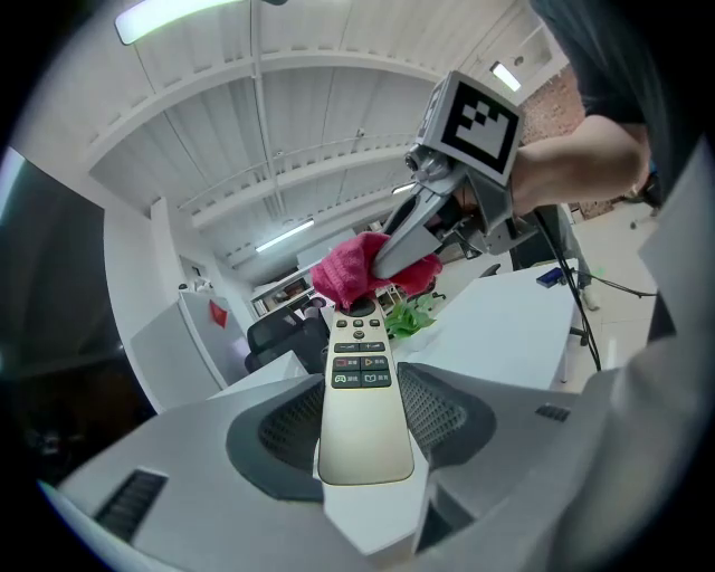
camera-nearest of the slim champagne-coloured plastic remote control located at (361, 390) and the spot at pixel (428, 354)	The slim champagne-coloured plastic remote control located at (361, 390)
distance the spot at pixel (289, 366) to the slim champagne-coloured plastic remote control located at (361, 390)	16.6 inches
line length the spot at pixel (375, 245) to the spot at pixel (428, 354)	22.2 inches
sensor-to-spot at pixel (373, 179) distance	141.9 inches
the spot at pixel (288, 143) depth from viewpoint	63.5 inches
